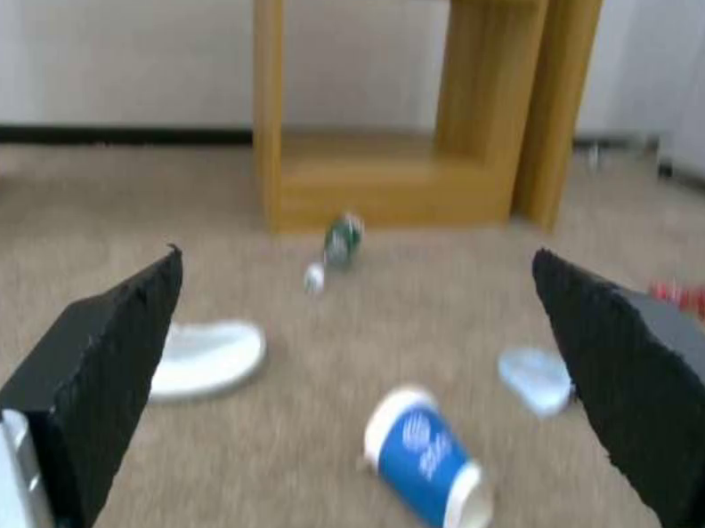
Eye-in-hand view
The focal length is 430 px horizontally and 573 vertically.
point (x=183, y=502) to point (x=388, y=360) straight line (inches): 12.3
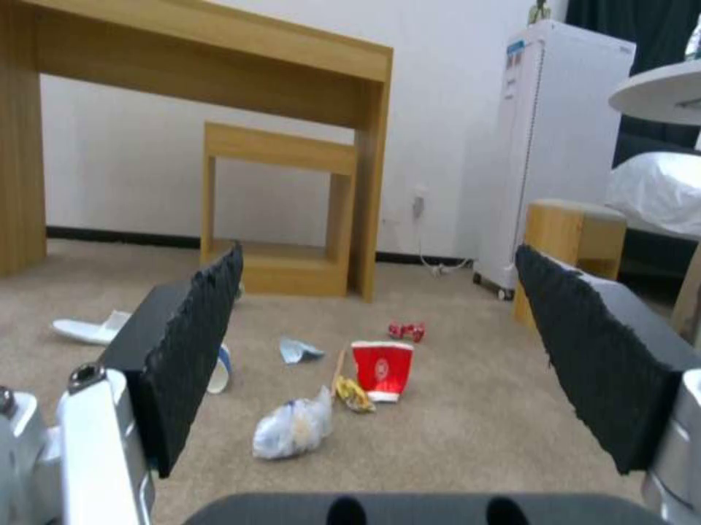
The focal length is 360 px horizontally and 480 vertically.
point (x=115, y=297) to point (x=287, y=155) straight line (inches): 28.1
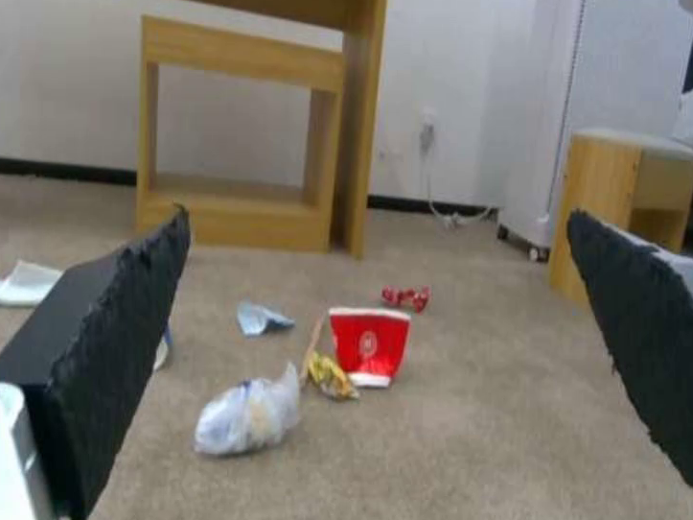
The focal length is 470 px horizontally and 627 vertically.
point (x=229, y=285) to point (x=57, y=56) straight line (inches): 45.4
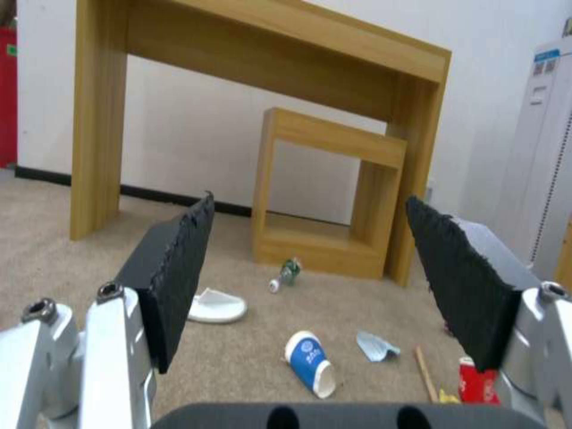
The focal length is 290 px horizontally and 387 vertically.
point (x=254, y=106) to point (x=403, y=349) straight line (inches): 50.2
